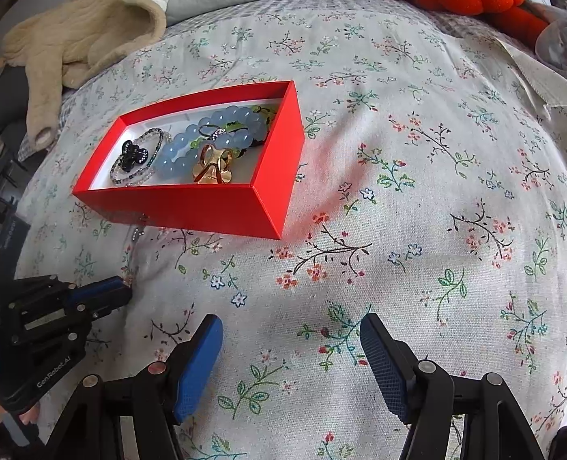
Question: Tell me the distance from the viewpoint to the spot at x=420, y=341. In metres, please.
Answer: 0.114 metres

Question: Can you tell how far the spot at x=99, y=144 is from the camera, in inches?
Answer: 7.0 inches

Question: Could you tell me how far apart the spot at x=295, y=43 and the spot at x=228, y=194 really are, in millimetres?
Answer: 321 millimetres

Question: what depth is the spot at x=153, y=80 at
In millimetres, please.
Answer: 366 millimetres

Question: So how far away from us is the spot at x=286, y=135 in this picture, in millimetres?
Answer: 146 millimetres

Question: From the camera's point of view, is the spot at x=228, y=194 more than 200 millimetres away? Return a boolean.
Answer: false

